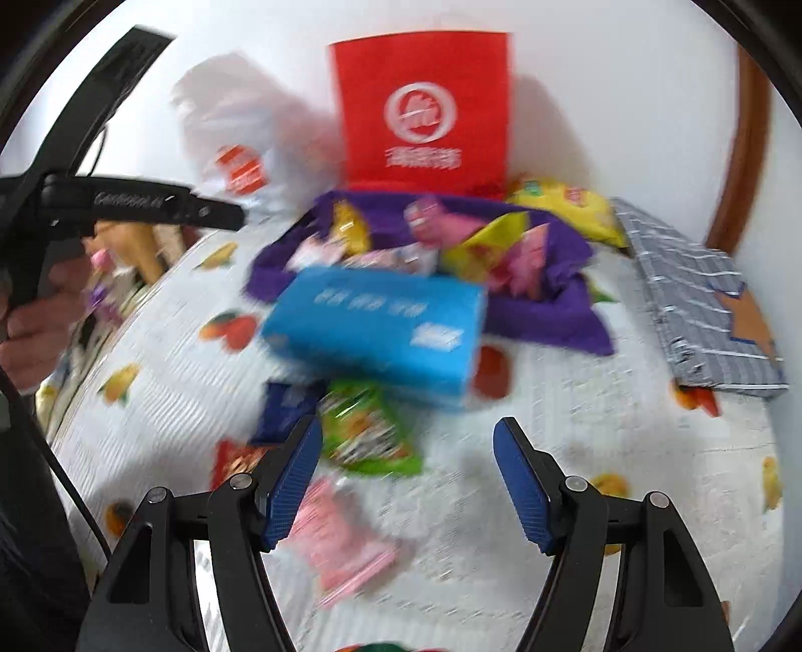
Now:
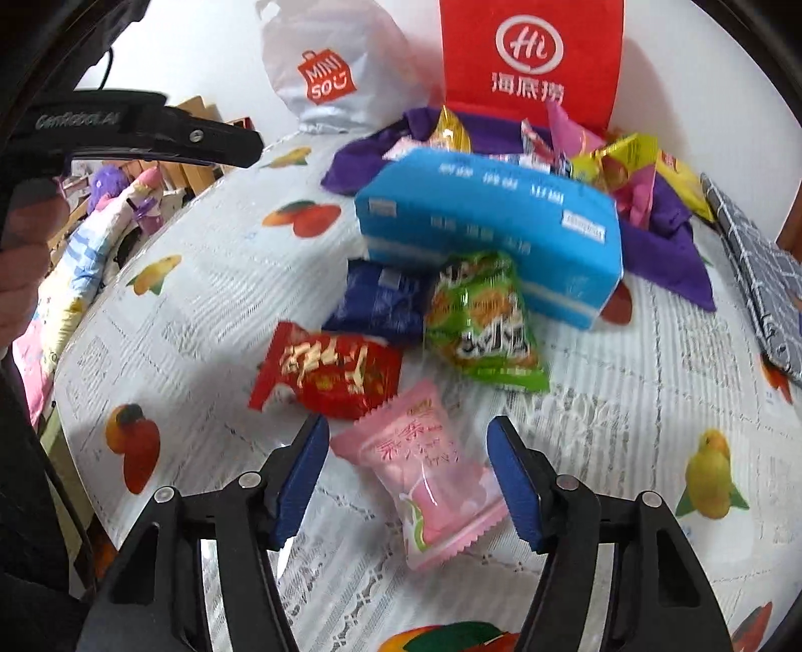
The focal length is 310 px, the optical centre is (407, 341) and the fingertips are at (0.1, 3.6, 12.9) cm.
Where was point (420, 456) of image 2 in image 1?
[316, 534]
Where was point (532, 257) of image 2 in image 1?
[393, 372]
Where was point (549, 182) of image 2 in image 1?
[415, 292]
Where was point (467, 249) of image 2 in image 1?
[346, 369]
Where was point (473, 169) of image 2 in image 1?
[349, 290]
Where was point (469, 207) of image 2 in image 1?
[339, 338]
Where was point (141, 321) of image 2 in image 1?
[116, 431]
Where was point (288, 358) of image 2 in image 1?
[227, 471]
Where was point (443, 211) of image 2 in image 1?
[320, 343]
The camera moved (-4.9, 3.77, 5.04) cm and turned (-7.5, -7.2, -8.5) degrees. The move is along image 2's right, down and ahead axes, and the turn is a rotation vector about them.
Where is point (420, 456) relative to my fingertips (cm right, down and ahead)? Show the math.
In image 1: (316, 534)
Lens distortion: too large to triangulate
Estimated depth ≈ 11.0 cm
Right of the camera ≈ 0.5 cm
Down from the camera ≈ 4.3 cm
From the fingertips = (right, down, depth) − fingertips = (0.5, 4.3, 11.0) − (0.1, 3.6, 12.9) = (0.4, 0.7, -1.9) cm
Between the fingers? yes
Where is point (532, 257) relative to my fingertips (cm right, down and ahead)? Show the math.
In image 1: (393, 372)
Lens distortion: too large to triangulate
Estimated depth ≈ 14.5 cm
Right of the camera ≈ 6.4 cm
Down from the camera ≈ -4.3 cm
From the fingertips = (right, down, depth) − fingertips = (6.4, -4.3, 14.5) − (0.1, 3.6, 12.9) = (6.3, -7.9, 1.6) cm
Between the fingers? no
